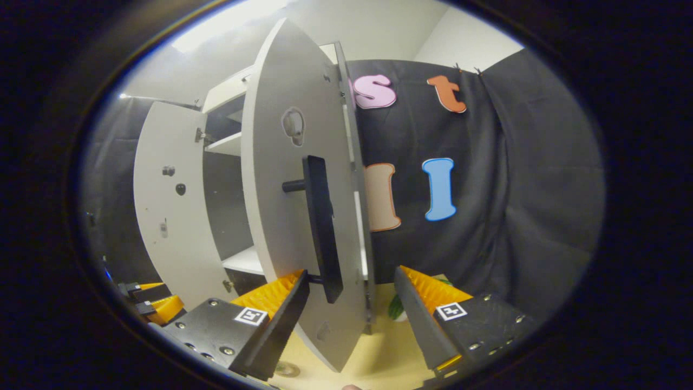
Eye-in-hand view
Between the spot at pixel (232, 182) and the spot at pixel (359, 173), the more distant from the lens is the spot at pixel (232, 182).
Between the spot at pixel (410, 225) and the spot at pixel (367, 253), the more distant from the lens is the spot at pixel (410, 225).
Relative to the camera, the spot at pixel (414, 90) sits at a depth of 59.6 cm.
